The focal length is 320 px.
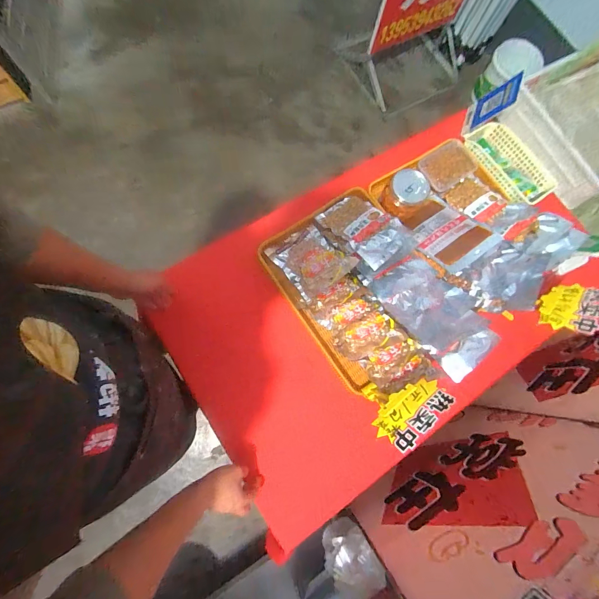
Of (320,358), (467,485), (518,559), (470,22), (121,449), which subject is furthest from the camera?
(470,22)

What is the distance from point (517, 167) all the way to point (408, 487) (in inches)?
37.58

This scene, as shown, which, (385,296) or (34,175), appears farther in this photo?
(34,175)

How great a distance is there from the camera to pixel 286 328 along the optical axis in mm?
885

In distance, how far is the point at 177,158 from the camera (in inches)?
67.05

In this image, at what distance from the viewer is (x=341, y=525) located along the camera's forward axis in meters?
0.962

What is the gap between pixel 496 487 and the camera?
619mm

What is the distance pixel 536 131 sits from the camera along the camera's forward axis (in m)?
0.939

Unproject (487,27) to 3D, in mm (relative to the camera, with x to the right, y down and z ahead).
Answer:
(1064, -1541, 1790)

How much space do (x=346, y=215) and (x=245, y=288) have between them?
34.1 centimetres

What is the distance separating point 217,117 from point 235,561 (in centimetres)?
220.9

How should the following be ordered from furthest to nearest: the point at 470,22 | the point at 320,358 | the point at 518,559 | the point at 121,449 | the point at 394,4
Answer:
the point at 470,22
the point at 394,4
the point at 320,358
the point at 518,559
the point at 121,449

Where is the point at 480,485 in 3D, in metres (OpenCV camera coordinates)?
(0.370, 0.382, 0.648)

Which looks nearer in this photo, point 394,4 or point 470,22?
point 394,4

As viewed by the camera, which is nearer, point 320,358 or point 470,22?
point 320,358

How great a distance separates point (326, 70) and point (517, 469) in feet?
7.148

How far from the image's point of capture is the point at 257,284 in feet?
2.899

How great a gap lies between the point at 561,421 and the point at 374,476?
42.9 cm

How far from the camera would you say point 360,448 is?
769mm

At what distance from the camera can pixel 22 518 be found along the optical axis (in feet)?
0.760

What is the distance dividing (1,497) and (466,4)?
2586 millimetres

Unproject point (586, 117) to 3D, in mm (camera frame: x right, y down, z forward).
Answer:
(970, -616, 1067)

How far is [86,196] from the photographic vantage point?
169.6 centimetres
